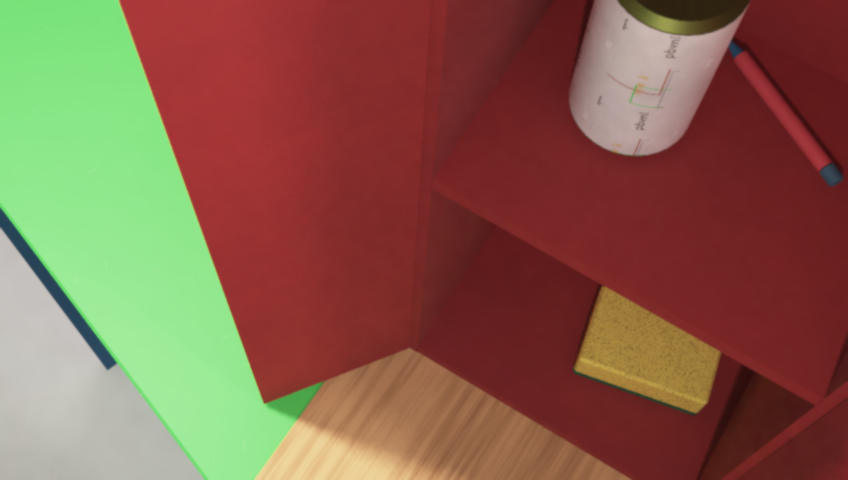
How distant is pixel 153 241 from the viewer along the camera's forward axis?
2.959 ft

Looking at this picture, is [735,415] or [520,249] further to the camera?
[520,249]

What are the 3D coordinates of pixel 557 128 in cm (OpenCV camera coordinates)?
(7.1, -5.9, 61.7)

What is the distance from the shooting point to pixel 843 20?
59.6 cm

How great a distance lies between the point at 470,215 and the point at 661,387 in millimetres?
189

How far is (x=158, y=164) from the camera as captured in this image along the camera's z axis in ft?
3.045

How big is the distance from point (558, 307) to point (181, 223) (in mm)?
299

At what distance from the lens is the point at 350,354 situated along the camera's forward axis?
82.6 cm

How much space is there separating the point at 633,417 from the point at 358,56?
0.458 m

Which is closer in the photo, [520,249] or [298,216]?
[298,216]

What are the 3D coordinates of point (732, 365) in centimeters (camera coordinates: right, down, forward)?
(22.9, 9.3, 86.3)

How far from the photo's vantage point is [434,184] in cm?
60.7

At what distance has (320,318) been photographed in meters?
0.735

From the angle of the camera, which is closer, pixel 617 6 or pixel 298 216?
pixel 617 6

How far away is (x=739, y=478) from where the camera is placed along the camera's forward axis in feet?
2.342

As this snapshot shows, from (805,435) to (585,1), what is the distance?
0.261 metres

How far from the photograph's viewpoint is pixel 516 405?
845mm
